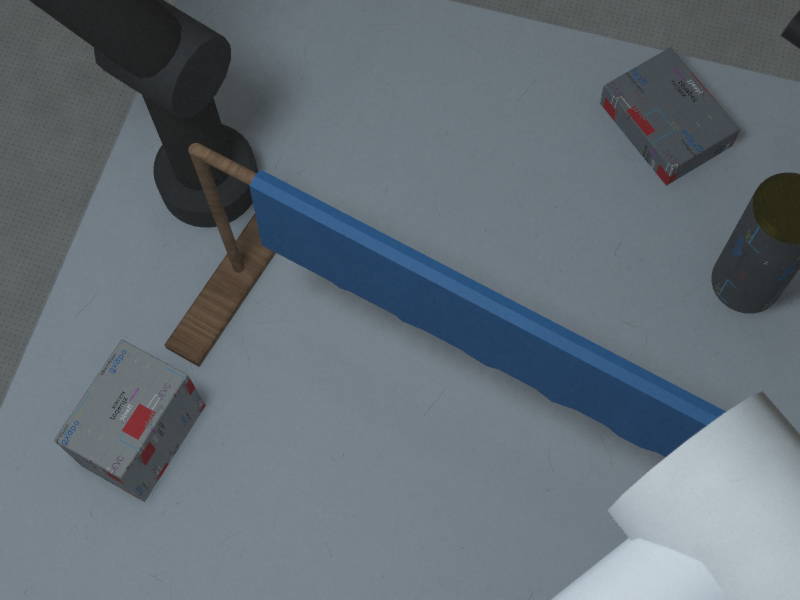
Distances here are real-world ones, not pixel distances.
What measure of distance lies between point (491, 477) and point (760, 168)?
0.332 meters

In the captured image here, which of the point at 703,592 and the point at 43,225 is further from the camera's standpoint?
the point at 43,225

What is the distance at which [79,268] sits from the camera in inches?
37.02

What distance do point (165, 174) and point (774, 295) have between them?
0.465m

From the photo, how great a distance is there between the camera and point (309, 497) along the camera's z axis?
0.869 m

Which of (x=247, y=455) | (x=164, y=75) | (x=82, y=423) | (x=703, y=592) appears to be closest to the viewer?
(x=703, y=592)

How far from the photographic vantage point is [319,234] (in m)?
0.743

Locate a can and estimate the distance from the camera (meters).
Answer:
(761, 248), 0.815 meters

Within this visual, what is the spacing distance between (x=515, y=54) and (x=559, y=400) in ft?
1.192

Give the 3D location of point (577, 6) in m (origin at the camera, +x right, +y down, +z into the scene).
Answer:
(0.297, -0.491, 2.024)

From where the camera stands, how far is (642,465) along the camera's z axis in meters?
0.873

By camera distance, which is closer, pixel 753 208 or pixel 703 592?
pixel 703 592

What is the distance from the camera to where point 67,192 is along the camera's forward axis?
191.4 centimetres

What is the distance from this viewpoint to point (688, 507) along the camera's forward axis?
0.370 metres

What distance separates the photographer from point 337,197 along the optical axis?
3.144 ft

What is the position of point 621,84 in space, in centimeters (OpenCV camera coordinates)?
(17.6, -17.1, 95.9)

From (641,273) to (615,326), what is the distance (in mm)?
49

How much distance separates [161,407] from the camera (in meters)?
0.819
